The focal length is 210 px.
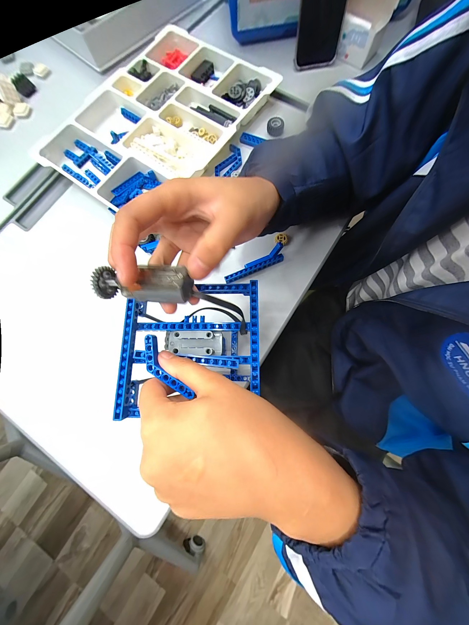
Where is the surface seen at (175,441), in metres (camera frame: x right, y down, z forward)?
(-0.032, 0.070, 0.113)

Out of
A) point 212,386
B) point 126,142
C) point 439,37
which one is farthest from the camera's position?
point 126,142

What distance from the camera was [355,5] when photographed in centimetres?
35.1

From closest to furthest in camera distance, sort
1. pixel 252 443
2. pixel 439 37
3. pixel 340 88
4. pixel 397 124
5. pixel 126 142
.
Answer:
pixel 252 443 < pixel 439 37 < pixel 397 124 < pixel 340 88 < pixel 126 142

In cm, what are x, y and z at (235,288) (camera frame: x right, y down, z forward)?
(0.1, -2.4, 21.0)

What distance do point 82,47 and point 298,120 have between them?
0.460 m

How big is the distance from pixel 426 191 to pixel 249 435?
26.0 cm

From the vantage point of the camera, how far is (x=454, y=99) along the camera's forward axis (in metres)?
0.176

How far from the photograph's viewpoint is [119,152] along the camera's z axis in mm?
349

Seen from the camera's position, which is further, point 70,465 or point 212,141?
point 212,141

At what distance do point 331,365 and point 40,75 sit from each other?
83.1 cm

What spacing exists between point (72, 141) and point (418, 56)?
0.506 metres

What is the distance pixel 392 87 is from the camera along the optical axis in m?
0.202

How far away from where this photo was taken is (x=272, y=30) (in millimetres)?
392

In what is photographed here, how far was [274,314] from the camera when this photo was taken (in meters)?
0.307

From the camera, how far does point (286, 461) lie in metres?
0.111

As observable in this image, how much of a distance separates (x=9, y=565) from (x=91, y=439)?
41.87 inches

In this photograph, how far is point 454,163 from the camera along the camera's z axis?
171 millimetres

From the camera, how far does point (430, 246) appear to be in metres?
0.216

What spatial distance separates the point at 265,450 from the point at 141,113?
1.853 feet

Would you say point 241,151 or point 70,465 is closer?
point 70,465

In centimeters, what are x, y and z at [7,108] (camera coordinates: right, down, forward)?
(-44.8, -40.2, 41.0)
